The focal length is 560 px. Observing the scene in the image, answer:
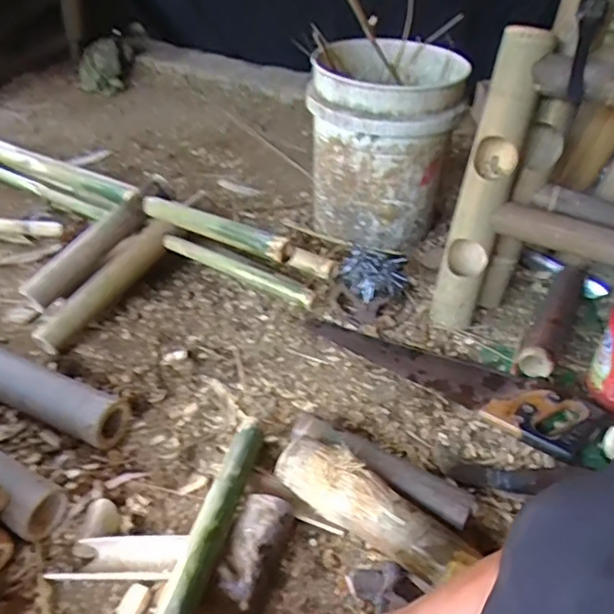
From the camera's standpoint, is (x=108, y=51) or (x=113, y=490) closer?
(x=113, y=490)

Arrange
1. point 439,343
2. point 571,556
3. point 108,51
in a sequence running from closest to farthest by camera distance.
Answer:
point 571,556, point 439,343, point 108,51

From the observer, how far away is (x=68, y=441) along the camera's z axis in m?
0.85

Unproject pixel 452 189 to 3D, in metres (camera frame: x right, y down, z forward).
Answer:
(0.368, -0.295, 1.418)

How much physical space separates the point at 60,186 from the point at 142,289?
14.02 inches

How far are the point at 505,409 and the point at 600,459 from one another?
14.2 cm

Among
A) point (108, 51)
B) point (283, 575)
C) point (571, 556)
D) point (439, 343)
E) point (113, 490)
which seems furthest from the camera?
point (108, 51)

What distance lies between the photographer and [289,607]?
0.68 meters

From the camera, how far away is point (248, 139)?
161.3 cm

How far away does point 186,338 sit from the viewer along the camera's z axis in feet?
3.38

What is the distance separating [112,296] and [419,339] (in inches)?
22.73

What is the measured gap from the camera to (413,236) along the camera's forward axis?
1155 mm

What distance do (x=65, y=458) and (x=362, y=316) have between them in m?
0.55

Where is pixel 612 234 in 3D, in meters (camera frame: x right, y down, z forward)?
(0.476, -0.113, 0.877)

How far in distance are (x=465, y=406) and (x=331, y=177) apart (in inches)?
20.09

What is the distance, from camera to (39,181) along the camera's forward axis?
1.29 metres

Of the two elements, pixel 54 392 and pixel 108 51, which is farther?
pixel 108 51

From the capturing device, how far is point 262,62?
1906 millimetres

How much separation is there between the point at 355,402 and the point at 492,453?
21.8 cm

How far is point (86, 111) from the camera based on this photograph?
1.78 m

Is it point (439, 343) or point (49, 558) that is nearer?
point (49, 558)

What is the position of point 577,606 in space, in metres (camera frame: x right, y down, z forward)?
(0.105, 0.117, 0.219)

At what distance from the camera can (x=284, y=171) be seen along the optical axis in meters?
1.49
